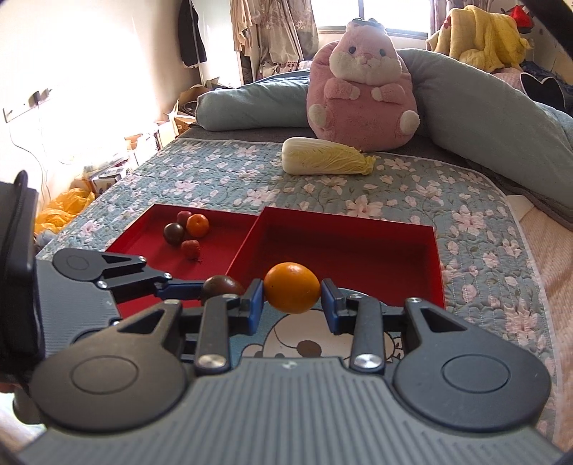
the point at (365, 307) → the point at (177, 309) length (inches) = 3
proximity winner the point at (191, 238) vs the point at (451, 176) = point at (191, 238)
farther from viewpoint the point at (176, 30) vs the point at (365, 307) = point at (176, 30)
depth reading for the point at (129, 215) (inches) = 20
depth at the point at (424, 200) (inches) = 18
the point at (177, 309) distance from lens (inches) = 3
